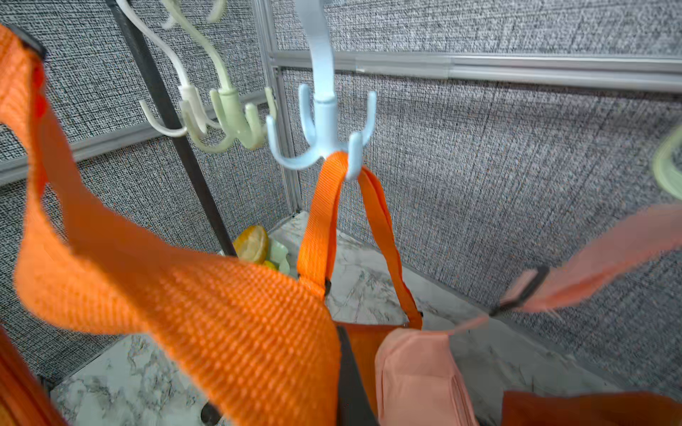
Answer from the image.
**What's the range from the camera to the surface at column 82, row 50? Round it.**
It's 40cm away.

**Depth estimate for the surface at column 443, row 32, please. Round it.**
Close to 39cm.

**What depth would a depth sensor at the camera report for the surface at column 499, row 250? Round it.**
Close to 51cm.

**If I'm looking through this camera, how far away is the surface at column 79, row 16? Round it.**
The depth is 39cm.

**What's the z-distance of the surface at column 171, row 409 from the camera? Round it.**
Close to 45cm.

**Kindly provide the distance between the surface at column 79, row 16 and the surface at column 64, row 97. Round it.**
That's roughly 13cm.

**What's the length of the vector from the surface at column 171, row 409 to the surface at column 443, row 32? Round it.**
roughly 80cm

